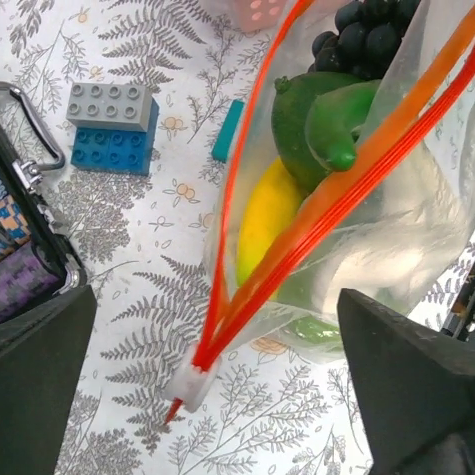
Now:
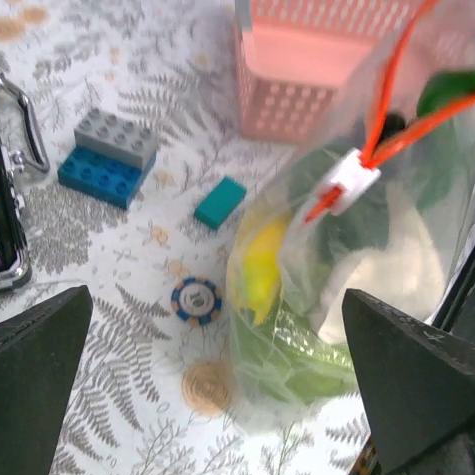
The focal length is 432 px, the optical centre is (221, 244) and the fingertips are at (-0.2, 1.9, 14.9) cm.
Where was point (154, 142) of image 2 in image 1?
[147, 93]
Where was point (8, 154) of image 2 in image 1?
[22, 168]
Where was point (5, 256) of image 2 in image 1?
[57, 273]
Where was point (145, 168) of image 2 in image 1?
[149, 124]
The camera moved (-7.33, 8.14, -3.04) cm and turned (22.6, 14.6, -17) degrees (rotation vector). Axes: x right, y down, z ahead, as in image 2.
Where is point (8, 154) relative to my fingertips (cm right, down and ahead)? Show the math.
In image 1: (22, 168)
Lens distortion: small
Corrected for the turn = (22, 168) rotated by (-22.6, -14.6, 17) degrees = (-115, 259)
Disparity in x = -115 - 8 = -123 px
Pixels from centre = -115 - 221 = -336 px
Depth = (focal length * move right - pixels from centre * move ahead) / disparity = (432 * (-7.33) - (-336) * (-3.04)) / (-123) = (-3166.56 - 1021.44) / (-123) = -4188 / (-123) = 34.0 cm
Right of the camera ~ -17.0 cm
Down from the camera ~ -7.2 cm
Offset = (right, down, depth) - fingertips = (-17.0, -7.2, 34.0) - (-0.2, 1.9, 14.9) = (-16.8, -9.1, 19.1) cm
Between the fingers? no
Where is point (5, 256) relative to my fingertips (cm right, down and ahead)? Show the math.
In image 1: (57, 273)
Lens distortion: small
Corrected for the turn = (57, 273) rotated by (-22.6, -14.6, 17) degrees = (-141, 391)
Disparity in x = -141 - 5 = -146 px
Pixels from centre = -141 - 221 = -362 px
Depth = (focal length * move right - pixels from centre * move ahead) / disparity = (432 * (-7.33) - (-362) * (-3.04)) / (-146) = (-3166.56 - 1100.48) / (-146) = -4267.04 / (-146) = 29.2 cm
Right of the camera = (x - centre x) * depth / focal length = (5 - 221) * 29.2 / 432 = -14.6 cm
Down from the camera = (y - centre y) * depth / focal length = (256 - 244) * 29.2 / 432 = 0.8 cm
Offset = (right, down, depth) - fingertips = (-14.6, 0.8, 29.2) - (-0.2, 1.9, 14.9) = (-14.4, -1.1, 14.3) cm
Between the fingers? no
